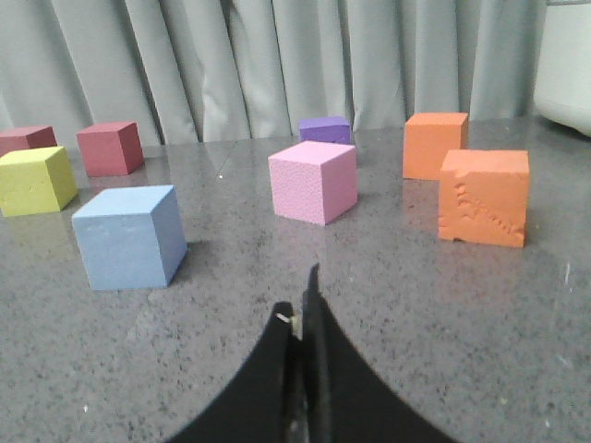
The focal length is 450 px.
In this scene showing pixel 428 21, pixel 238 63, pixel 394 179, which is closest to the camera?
pixel 394 179

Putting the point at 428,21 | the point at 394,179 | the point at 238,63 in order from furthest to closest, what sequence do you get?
the point at 238,63
the point at 428,21
the point at 394,179

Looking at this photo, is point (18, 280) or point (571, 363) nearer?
point (571, 363)

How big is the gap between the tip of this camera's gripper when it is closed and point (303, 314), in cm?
1.5

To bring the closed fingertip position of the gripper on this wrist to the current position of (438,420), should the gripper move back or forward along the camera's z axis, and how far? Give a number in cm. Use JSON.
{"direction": "forward", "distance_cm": 9.5}

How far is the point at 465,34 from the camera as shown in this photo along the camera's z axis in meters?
0.70

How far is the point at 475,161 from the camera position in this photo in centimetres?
36.3

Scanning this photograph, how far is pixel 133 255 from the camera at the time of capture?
0.34 meters

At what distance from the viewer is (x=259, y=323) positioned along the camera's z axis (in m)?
0.29

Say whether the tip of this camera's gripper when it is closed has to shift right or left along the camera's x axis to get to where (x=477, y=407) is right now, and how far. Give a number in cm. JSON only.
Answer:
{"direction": "right", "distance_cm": 8.5}

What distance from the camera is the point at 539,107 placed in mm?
644

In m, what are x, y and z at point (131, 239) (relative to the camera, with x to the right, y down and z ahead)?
(-0.117, 0.021, 0.331)

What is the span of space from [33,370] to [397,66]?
0.63m

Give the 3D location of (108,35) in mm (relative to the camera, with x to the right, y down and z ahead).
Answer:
(-283, -270, 705)

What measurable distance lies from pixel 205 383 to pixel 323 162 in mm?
218

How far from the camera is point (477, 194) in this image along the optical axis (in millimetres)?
348

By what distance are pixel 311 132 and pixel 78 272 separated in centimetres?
29.3

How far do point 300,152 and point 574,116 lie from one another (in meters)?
0.37

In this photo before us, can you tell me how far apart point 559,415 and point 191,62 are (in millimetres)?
691

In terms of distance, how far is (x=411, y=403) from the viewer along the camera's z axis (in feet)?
0.73

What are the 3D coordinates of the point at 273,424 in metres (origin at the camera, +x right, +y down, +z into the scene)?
(-0.003, 0.030, 0.065)

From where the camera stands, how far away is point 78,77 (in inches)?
29.43

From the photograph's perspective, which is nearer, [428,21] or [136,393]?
[136,393]

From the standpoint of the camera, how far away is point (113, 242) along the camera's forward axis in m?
0.33

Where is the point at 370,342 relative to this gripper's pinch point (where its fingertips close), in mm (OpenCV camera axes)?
(42, 45, 149)

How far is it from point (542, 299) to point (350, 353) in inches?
9.92

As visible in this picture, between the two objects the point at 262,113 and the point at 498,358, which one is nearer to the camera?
the point at 498,358
